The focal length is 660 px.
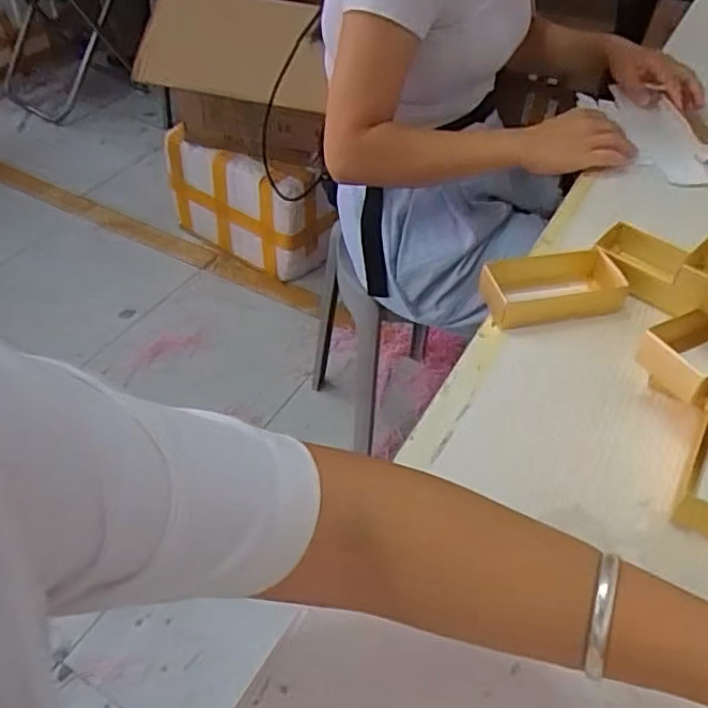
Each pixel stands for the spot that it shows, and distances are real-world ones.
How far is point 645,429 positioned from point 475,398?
5.05 inches

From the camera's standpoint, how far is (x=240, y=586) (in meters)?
0.28

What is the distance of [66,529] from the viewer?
0.24 metres

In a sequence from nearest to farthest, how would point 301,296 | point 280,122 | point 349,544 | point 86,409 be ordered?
1. point 86,409
2. point 349,544
3. point 280,122
4. point 301,296

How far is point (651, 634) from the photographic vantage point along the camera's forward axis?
0.29 m

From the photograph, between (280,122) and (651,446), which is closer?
(651,446)

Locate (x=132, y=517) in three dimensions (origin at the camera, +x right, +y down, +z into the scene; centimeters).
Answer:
(-8.4, 6.2, 25.1)

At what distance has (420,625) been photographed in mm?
312

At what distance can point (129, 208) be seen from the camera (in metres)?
2.16

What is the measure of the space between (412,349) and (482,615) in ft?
4.12

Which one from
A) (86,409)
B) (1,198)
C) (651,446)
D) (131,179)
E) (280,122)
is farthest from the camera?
(131,179)

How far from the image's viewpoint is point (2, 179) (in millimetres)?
2033

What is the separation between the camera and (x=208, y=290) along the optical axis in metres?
1.76

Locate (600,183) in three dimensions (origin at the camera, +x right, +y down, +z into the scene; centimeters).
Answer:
(28.9, -20.0, 77.1)

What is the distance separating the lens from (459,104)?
2.870ft

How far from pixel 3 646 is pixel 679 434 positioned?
0.45m

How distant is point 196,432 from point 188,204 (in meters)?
1.62

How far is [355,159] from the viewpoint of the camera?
0.77 m

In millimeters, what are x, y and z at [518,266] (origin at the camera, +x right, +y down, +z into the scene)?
(151, -80, 608)

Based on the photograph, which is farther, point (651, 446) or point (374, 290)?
point (374, 290)

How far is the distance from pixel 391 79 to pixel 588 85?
36.2cm

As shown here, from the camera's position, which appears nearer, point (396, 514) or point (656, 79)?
point (396, 514)

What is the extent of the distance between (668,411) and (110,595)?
1.398 ft
